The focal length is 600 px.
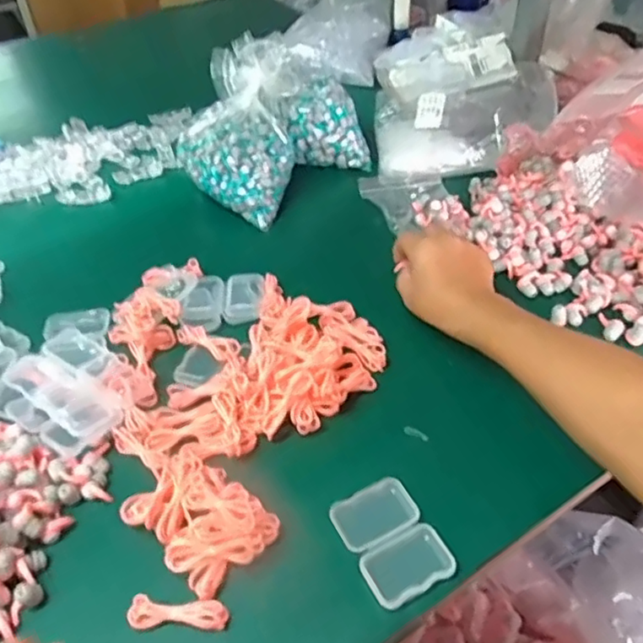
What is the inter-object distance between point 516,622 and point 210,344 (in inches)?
18.68

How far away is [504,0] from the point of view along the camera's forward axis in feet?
2.788

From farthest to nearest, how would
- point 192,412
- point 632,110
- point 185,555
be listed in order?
1. point 632,110
2. point 192,412
3. point 185,555

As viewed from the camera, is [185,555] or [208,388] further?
[208,388]

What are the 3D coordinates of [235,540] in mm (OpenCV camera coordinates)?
(-54, 139, 383)

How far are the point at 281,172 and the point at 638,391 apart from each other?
445 millimetres

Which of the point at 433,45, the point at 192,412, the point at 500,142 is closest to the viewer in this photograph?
the point at 192,412

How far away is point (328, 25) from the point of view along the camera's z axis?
0.945 metres

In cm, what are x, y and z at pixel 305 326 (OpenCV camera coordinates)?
(-1.4, 0.4, 52.4)

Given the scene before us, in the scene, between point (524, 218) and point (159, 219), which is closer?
point (524, 218)

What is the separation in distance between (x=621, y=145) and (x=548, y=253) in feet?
0.386

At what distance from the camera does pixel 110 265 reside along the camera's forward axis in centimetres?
75.2

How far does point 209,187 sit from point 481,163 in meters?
0.319

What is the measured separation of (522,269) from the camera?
1.926 ft

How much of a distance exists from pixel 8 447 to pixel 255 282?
25.5cm

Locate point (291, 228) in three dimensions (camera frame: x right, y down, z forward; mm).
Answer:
(-39, -123, 795)

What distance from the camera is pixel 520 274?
58.5cm

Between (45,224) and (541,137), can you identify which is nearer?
(541,137)

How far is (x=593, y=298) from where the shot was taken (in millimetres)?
554

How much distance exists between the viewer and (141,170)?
0.760m

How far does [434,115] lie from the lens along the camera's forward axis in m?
0.723

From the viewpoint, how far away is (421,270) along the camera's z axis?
1.697 feet

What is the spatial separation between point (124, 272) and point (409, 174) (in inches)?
14.69
